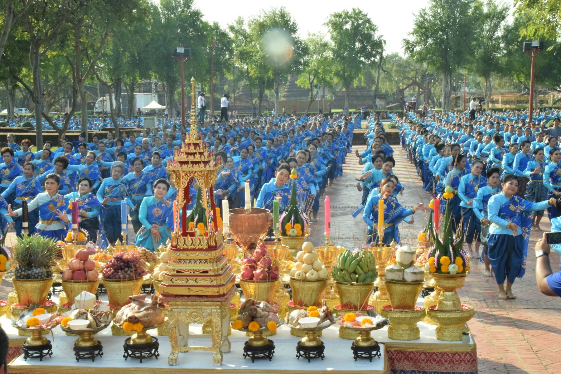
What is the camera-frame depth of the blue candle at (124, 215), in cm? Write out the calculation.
Edge pixels: (123, 200), (124, 233)
Physical span across the view ~ 36.2 cm
Span in pixels = sqrt((124 - 123)**2 + (233 - 200)**2) = 33 px
Focal length ~ 670 px
Distance = focal length * physical span / span in pixels = 670 * 36.2 / 33 = 735.0 cm
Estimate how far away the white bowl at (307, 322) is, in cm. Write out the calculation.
Edge pixels: (298, 320), (320, 320)
Physical span across the view ~ 16.9 cm
Span in pixels = 320 - 298 = 22 px
Distance = focal length * physical span / span in pixels = 670 * 16.9 / 22 = 514.7 cm
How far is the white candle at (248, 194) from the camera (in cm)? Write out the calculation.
Edge pixels: (247, 182), (247, 209)
Physical span across the view ~ 27.1 cm
Span in pixels = 209 - 182 = 27 px
Distance = focal length * physical span / span in pixels = 670 * 27.1 / 27 = 672.5 cm
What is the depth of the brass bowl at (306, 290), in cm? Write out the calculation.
Edge pixels: (289, 283), (327, 283)
Physical span across the view ~ 33.2 cm
Span in pixels = 327 - 289 = 38 px
Distance = focal length * physical span / span in pixels = 670 * 33.2 / 38 = 585.4 cm
